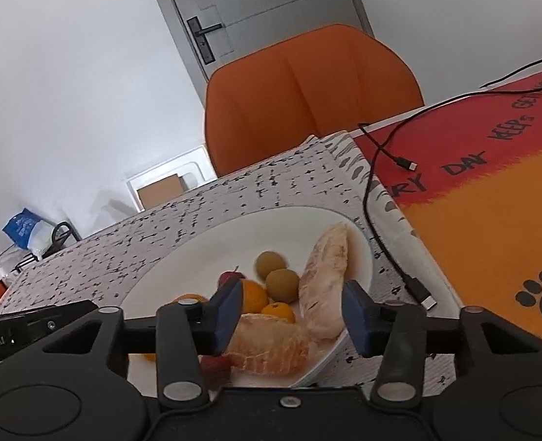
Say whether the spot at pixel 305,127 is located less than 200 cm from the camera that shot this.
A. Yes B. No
A. Yes
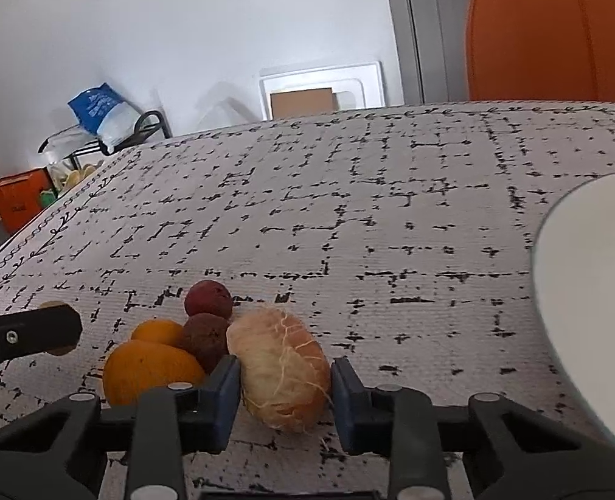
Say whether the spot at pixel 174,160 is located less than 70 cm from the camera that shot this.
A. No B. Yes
B. Yes
